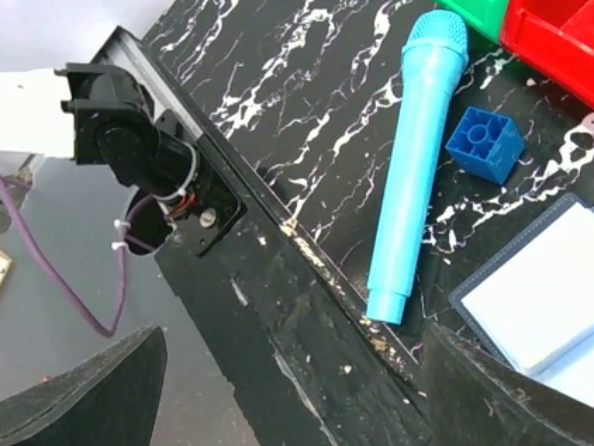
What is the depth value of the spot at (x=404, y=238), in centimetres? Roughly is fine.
39 cm from the camera.
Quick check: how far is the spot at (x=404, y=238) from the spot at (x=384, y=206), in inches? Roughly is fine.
1 in
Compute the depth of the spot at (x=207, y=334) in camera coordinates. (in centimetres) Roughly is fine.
50 cm from the camera.
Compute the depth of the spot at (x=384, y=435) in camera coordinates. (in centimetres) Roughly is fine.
37 cm or so.
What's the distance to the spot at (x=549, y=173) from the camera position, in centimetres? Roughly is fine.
Looks like 37 cm.
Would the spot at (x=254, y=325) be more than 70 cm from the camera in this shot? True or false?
False.
